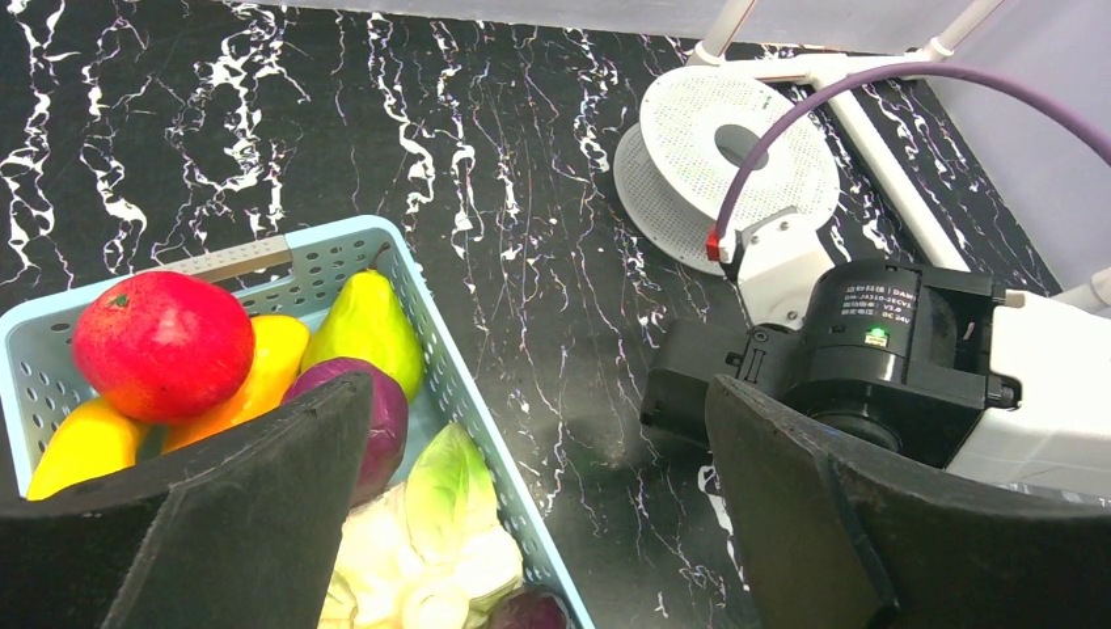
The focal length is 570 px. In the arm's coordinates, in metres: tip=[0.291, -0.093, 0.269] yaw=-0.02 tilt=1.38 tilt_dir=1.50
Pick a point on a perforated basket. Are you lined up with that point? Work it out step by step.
Perforated basket: pixel (329, 249)
Spot straight below the gripper: (455, 501)
Offset right in the image ~ -0.088 m
Offset up in the image ~ 0.148 m
Image right, in the arm's axes = (cos(yaw), sin(yaw)) = (cos(-0.02), sin(-0.02)) = (1.000, -0.020)
Image up, in the arm's axes = (-sin(yaw), cos(yaw)) = (0.020, 1.000)
Move = offset right * image right + offset up * image up = -0.088 * (1.000, -0.020) + 0.148 * (0.020, 1.000) = (-0.085, 0.150) m
Goal = tip + move = (0.291, -0.093) + (-0.085, 0.150) = (0.206, 0.057) m
Length of the move = sqrt((-0.085)**2 + 0.150**2) = 0.172 m
Lined up (within 0.02 m)? 0.172 >= 0.02, so no
